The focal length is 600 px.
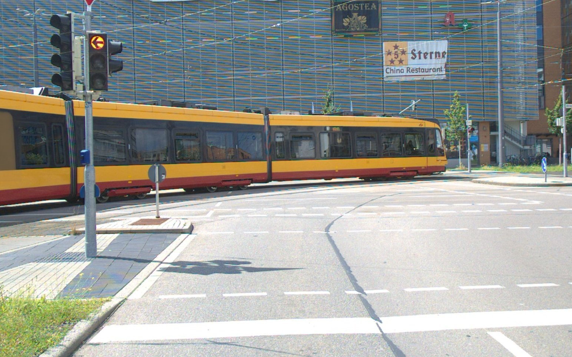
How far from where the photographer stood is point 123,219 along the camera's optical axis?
543 inches

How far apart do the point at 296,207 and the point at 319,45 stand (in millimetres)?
49650

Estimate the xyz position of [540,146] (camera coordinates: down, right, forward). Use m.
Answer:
(-3.55, 29.73, 70.03)

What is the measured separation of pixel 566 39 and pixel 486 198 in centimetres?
5925

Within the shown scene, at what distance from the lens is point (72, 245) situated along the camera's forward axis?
1029cm

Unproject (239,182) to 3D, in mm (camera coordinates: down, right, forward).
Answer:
(189, -2040, 26110)

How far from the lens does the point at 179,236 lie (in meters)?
11.3

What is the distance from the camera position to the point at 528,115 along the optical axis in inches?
2525

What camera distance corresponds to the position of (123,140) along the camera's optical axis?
21310 mm

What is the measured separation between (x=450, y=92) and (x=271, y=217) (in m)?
53.8

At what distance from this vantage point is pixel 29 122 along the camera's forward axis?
17322 mm

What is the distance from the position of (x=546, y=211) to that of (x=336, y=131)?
15.9 m

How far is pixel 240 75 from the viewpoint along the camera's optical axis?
64.5m

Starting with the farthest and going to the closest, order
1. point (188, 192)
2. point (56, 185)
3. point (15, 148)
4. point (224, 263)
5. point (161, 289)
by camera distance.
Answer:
point (188, 192) > point (56, 185) > point (15, 148) > point (224, 263) > point (161, 289)

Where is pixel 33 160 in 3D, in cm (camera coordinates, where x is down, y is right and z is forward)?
(-50, -733, 1738)

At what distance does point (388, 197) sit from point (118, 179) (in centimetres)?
931

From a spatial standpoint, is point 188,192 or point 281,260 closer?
point 281,260

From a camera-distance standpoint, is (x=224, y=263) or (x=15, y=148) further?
(x=15, y=148)

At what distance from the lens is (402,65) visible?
210 ft

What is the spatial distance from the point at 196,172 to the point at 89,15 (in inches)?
602

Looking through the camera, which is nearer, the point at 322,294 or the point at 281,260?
the point at 322,294

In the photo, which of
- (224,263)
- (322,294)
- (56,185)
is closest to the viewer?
(322,294)

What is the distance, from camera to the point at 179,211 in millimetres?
16168
